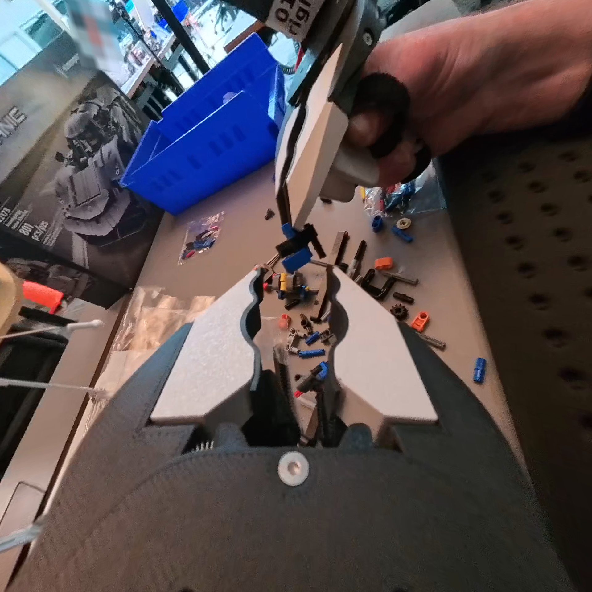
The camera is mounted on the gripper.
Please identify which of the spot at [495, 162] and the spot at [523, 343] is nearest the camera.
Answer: That's the spot at [523, 343].
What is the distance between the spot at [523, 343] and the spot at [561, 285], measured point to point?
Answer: It comes to 0.041 m.
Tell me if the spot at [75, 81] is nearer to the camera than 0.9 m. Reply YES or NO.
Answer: YES
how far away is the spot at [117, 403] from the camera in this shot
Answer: That's 0.065 m.
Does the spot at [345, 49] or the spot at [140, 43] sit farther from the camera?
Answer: the spot at [140, 43]
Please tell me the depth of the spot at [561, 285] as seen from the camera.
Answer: I'd say 0.144 m.
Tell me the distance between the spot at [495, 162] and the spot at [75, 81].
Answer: approx 0.649 m
